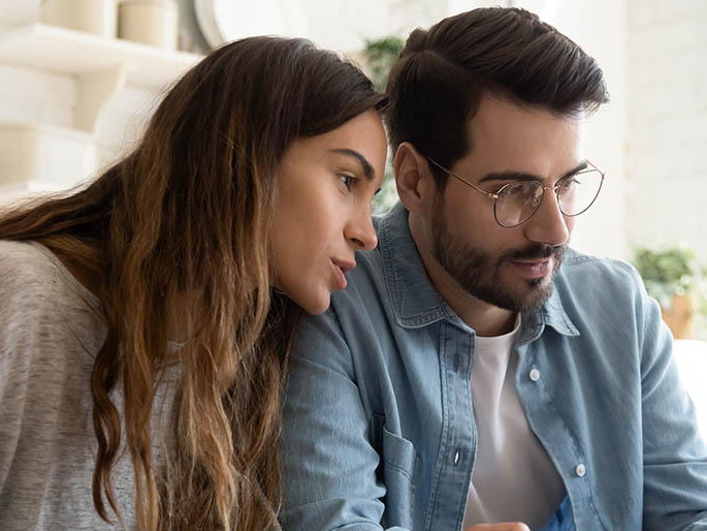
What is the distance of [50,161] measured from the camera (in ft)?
7.54

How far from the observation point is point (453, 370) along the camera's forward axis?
1.41m

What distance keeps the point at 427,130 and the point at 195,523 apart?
2.04 feet

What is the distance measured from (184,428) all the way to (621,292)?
2.22 ft

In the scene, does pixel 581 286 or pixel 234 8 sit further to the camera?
pixel 234 8

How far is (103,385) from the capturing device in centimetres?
104

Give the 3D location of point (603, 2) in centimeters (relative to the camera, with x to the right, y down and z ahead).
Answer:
(81, -85, 352)

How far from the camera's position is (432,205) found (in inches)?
58.8

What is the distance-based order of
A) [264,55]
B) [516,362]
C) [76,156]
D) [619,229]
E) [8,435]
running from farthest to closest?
1. [619,229]
2. [76,156]
3. [516,362]
4. [264,55]
5. [8,435]

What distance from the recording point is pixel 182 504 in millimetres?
1187

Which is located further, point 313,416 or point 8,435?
point 313,416

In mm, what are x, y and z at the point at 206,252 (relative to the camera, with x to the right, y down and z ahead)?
(-149, -13, 1135)

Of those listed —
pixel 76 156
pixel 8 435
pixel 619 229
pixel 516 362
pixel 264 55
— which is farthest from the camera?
pixel 619 229

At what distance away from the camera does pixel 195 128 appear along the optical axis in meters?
1.18

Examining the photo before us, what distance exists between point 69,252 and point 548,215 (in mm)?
600

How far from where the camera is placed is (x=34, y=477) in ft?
3.32

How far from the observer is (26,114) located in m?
2.47

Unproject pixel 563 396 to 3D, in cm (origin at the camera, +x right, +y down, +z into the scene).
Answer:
(28, 17, 144)

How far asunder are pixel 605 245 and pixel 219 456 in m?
2.52

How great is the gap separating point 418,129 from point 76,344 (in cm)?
66

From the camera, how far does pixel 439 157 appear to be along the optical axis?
149 centimetres

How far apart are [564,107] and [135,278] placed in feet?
2.08

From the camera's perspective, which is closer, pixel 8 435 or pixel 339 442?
pixel 8 435
